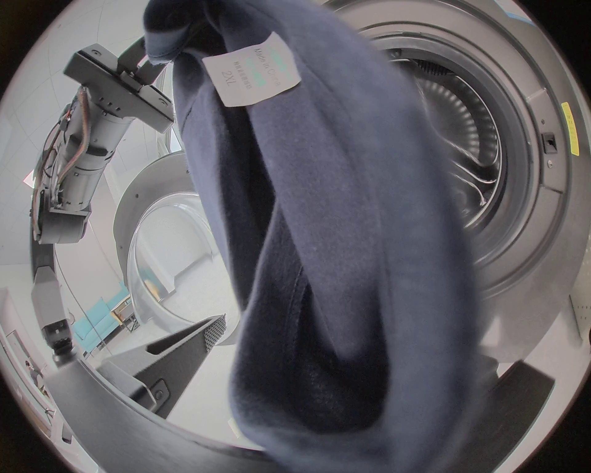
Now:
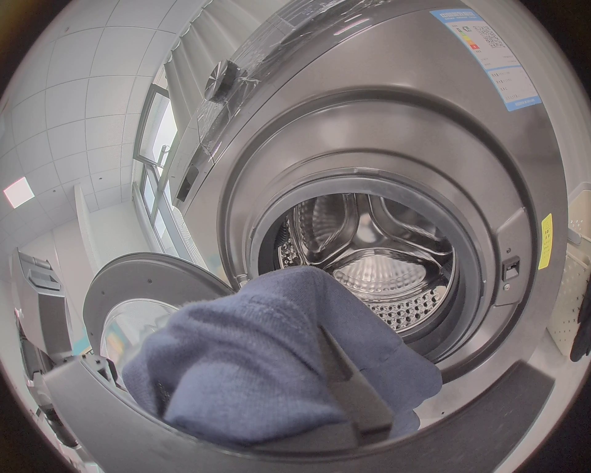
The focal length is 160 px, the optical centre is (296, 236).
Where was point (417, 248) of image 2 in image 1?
[461, 170]
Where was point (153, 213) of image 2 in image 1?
hidden
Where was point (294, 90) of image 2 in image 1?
out of view
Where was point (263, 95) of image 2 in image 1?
out of view
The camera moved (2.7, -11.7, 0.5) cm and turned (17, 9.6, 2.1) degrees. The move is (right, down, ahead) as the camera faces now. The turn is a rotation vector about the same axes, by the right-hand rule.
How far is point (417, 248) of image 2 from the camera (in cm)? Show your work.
Same point in image 1: (461, 170)
Lens distortion: too large to triangulate
Depth ≈ 36.4 cm
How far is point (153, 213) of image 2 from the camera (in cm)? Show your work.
Same point in image 1: hidden, so can't triangulate
Depth ≈ 247.4 cm
